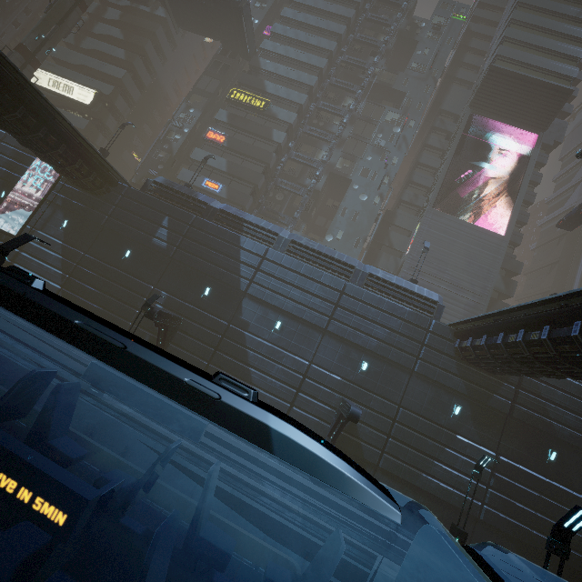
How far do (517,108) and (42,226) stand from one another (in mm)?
50153

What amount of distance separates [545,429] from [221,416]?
22491 mm

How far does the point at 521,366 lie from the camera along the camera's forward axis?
44.8 ft

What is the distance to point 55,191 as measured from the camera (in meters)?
22.6

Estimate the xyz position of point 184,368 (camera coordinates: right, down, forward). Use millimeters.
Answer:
(-1054, 767, 2869)

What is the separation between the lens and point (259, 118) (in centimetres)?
3531

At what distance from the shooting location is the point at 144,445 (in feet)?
39.2

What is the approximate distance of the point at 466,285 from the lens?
30.7 m

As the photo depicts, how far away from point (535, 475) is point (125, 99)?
5959cm

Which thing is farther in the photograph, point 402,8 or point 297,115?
point 402,8

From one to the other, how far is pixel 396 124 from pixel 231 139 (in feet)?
69.6

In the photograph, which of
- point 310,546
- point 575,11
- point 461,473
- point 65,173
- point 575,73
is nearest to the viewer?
point 310,546

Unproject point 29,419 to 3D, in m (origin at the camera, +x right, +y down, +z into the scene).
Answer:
(-3.61, 1.78, 4.02)

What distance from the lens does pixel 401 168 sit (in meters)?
54.8

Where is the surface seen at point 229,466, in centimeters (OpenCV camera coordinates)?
(-289, 828, 1369)

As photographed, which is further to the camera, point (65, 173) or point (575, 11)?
point (575, 11)

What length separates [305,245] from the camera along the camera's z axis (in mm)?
21031

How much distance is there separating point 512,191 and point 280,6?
42094mm

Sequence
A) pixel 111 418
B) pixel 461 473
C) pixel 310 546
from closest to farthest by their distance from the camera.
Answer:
1. pixel 310 546
2. pixel 111 418
3. pixel 461 473

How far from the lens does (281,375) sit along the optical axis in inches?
728

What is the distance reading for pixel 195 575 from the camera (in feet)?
10.1

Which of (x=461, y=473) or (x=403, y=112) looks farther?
(x=403, y=112)

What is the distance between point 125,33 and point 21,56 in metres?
17.8
